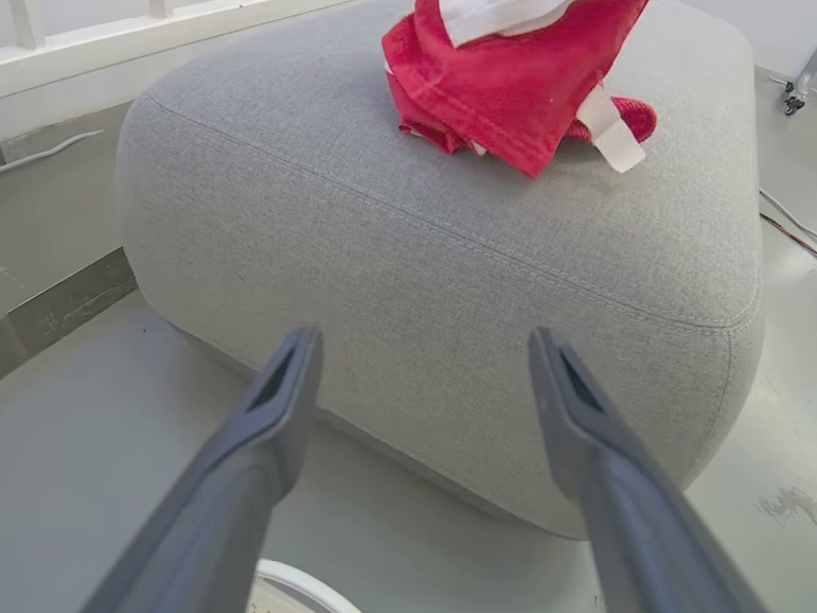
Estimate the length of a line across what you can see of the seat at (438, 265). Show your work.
Real span ≈ 51.8 cm
Opposite edges: (130, 265), (762, 265)
Span in pixels = 762 - 130 = 632 px
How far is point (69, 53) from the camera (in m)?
0.597
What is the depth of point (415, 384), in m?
0.384
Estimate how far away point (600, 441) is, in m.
0.077
